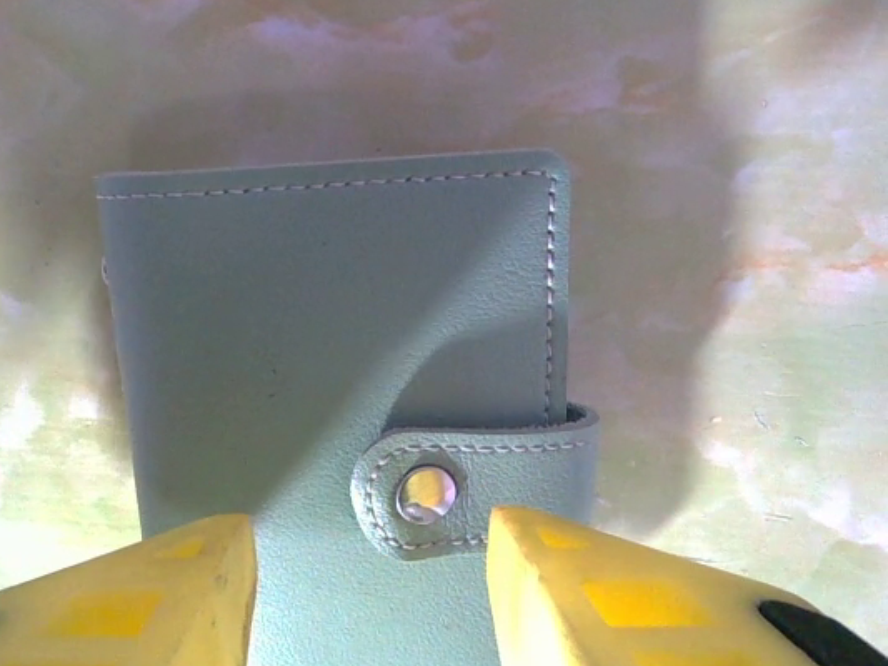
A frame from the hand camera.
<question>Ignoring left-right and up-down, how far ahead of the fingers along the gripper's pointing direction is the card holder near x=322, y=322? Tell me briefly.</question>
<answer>About 2.2 centimetres.</answer>
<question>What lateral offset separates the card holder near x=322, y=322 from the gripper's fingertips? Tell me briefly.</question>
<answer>Roughly 0.8 centimetres left for the card holder near x=322, y=322.</answer>
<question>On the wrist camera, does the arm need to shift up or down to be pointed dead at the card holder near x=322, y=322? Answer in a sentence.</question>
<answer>Go up.</answer>
